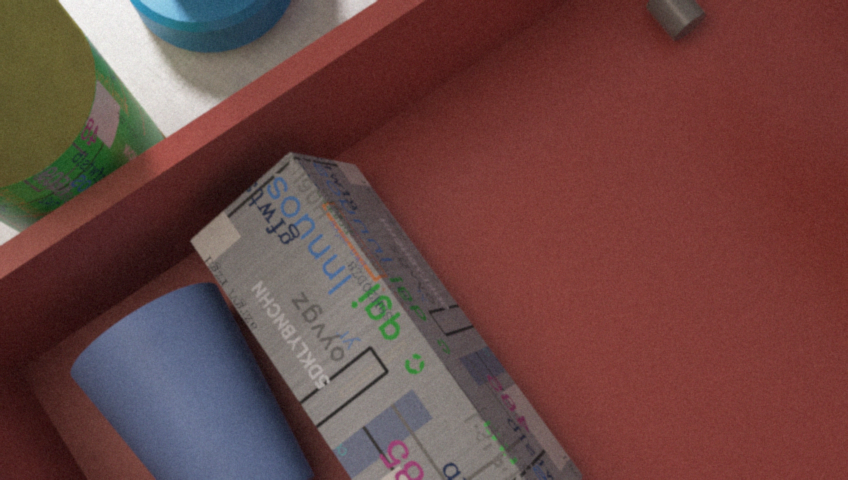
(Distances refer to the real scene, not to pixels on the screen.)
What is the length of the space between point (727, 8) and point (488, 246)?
201mm

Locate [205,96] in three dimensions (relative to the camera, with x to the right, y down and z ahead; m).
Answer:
(-0.126, -0.083, 0.558)

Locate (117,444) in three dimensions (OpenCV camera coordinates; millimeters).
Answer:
(-161, 108, 510)

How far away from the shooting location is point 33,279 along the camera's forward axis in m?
0.432

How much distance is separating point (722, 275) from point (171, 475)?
30.5cm

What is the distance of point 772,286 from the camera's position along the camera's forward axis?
1.732 ft

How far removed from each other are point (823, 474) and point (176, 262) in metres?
0.361

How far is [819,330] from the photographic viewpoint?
0.522m

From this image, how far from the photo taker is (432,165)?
545 millimetres

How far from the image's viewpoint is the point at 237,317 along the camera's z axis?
1.722ft

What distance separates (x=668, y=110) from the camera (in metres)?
0.552

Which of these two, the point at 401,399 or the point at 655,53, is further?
the point at 655,53

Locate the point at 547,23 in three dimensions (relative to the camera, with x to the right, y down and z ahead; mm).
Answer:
(72, -126, 564)

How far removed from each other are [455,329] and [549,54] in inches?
7.27

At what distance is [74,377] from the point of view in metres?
0.461

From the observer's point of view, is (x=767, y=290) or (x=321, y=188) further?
(x=767, y=290)

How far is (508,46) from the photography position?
0.561 meters

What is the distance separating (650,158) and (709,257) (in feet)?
0.210

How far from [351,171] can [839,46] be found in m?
0.294

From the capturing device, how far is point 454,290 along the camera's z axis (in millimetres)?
528

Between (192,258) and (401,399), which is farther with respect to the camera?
(192,258)
